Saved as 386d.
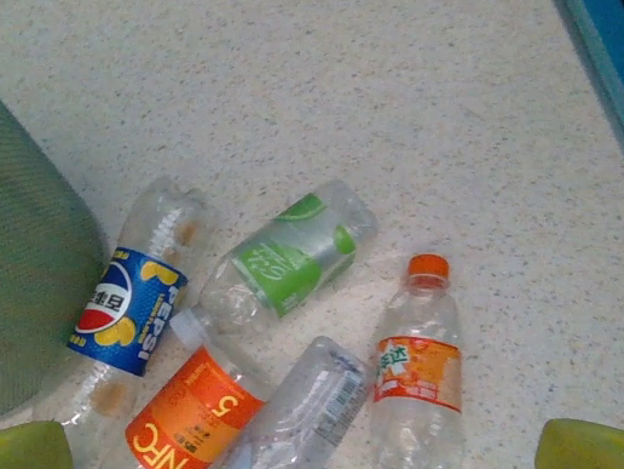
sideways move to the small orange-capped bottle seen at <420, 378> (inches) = right by 3.0
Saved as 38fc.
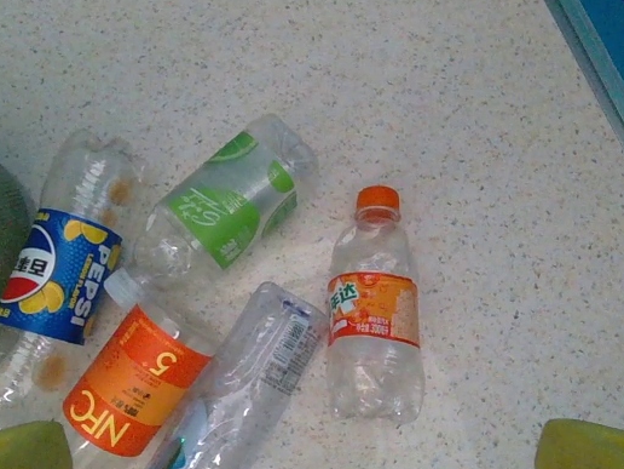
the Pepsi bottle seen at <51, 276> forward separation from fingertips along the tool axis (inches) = 7.4
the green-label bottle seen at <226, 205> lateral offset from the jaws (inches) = left by 1.8
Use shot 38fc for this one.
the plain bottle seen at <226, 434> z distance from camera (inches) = 10.9
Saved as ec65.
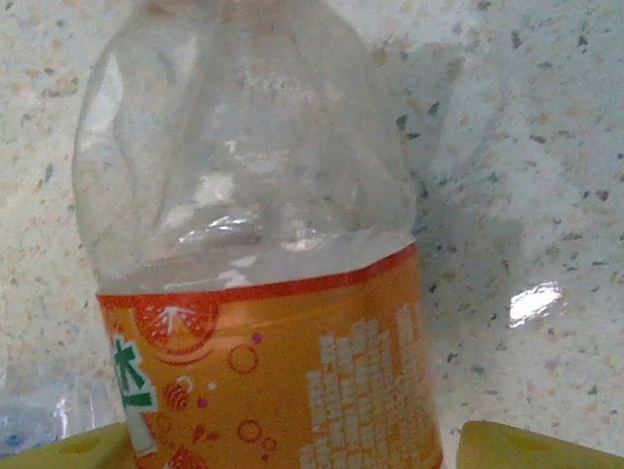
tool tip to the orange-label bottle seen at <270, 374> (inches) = 1.2
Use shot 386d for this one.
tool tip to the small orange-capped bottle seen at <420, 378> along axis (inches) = 6.7
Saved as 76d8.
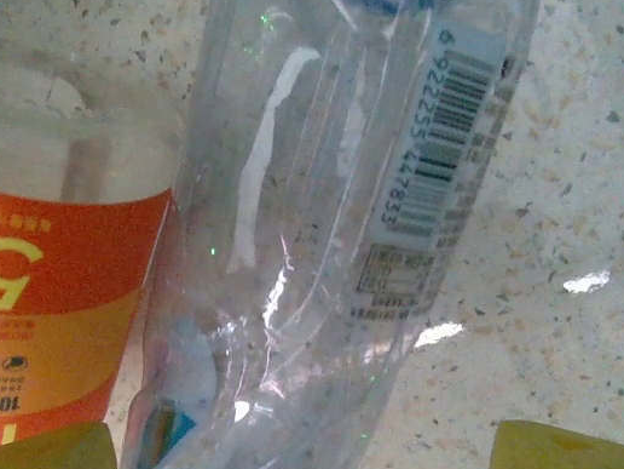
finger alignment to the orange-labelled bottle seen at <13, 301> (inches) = left by 2.0, then up by 1.2
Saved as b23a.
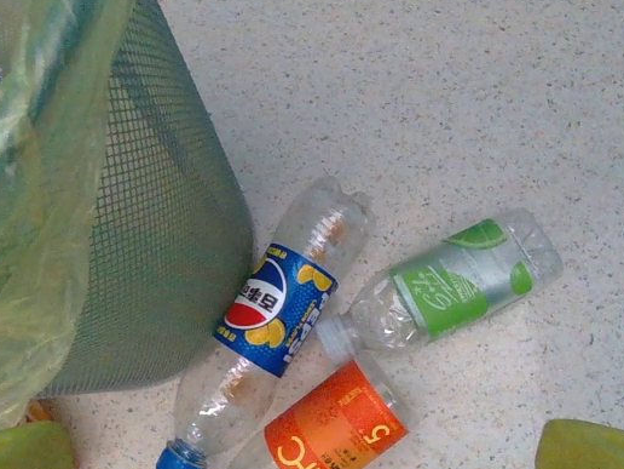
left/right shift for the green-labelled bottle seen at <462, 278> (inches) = right by 4.1
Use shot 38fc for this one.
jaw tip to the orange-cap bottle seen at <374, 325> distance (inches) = 7.4
